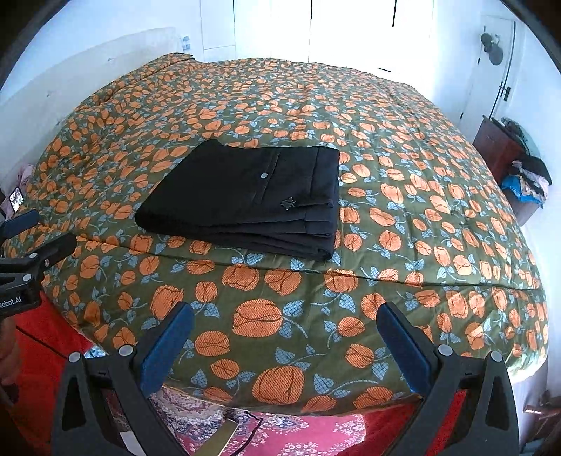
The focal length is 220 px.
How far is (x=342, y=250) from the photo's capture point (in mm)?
292

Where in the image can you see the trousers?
(245,198)

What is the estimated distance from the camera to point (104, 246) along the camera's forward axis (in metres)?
0.29

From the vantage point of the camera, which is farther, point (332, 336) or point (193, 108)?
point (193, 108)

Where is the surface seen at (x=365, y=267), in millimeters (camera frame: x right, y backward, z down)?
(110, -276, 36)

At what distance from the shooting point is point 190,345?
8.40 inches

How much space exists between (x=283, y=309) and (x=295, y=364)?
6.6cm

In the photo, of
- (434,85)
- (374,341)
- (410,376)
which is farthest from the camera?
(434,85)

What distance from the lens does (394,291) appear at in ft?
0.84

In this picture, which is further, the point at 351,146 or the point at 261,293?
the point at 351,146

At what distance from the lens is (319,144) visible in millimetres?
454

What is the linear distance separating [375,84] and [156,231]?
1.33m

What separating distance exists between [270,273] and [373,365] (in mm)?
170

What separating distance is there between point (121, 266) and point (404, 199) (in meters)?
0.51

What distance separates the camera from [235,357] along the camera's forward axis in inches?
8.25

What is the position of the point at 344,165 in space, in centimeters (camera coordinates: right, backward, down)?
(12.3, -41.0, -15.3)

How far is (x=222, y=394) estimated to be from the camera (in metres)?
0.18

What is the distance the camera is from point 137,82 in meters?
0.72
